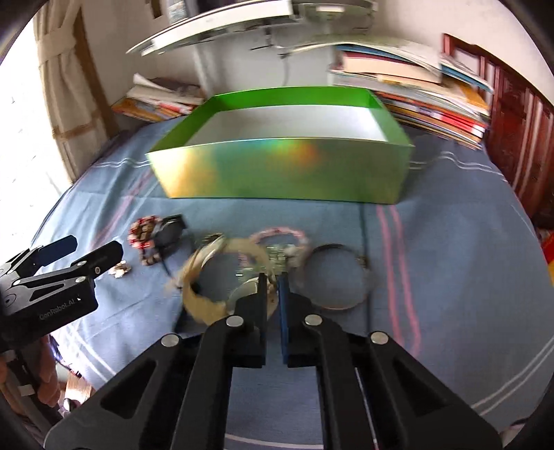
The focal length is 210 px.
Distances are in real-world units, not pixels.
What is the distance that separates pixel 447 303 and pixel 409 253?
0.06 meters

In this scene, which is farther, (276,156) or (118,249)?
(276,156)

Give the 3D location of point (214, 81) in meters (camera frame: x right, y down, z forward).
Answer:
(-0.182, -0.436, 0.522)

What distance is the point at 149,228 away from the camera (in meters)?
0.21

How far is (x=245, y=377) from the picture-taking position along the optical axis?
0.391 feet

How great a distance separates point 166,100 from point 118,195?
31.9cm

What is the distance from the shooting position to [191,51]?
0.45 m

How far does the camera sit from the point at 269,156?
0.610 feet

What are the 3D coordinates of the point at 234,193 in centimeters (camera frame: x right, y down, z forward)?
(-4.3, -3.4, 23.0)

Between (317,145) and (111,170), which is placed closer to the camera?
(317,145)

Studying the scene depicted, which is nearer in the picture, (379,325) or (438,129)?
(379,325)

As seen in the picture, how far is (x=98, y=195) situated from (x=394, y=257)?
0.48 metres

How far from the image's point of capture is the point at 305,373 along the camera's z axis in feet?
0.38

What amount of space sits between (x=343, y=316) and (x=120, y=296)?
21.2 cm

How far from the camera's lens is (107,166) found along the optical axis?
39.6cm

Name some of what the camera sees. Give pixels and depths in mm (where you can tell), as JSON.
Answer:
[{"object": "metal bangle", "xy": [336, 277]}, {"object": "cream watch", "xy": [222, 273], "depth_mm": 178}, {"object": "open green box", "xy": [284, 170], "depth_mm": 195}, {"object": "pink bead bracelet", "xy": [280, 239]}, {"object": "dark wooden headboard", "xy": [519, 138]}]

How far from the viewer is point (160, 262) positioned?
7.62 inches

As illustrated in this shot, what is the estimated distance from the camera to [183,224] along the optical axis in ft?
0.63
